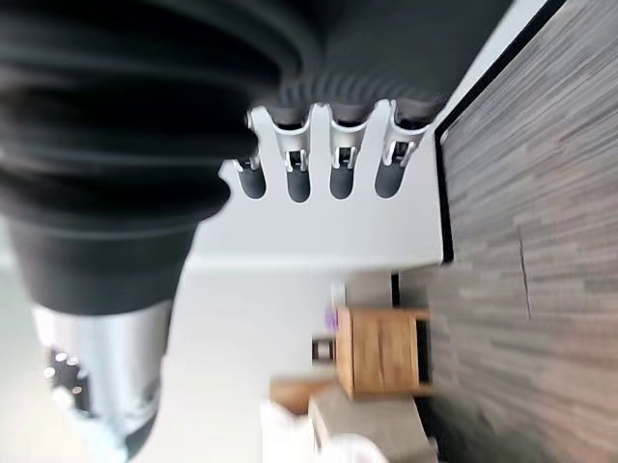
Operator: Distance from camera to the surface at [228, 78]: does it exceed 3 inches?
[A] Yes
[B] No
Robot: [B] No
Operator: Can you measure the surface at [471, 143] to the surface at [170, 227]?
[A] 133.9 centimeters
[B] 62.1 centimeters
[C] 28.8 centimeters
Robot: [A] 133.9 centimeters
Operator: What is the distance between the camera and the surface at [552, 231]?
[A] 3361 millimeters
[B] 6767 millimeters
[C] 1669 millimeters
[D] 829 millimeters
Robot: [D] 829 millimeters
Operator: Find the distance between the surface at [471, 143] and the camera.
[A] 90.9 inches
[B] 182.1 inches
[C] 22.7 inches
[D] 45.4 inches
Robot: [D] 45.4 inches
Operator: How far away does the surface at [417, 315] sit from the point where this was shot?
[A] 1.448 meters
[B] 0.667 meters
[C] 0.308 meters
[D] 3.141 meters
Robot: [A] 1.448 meters
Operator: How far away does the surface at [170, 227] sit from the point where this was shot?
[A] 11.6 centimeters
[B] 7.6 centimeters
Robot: [B] 7.6 centimeters
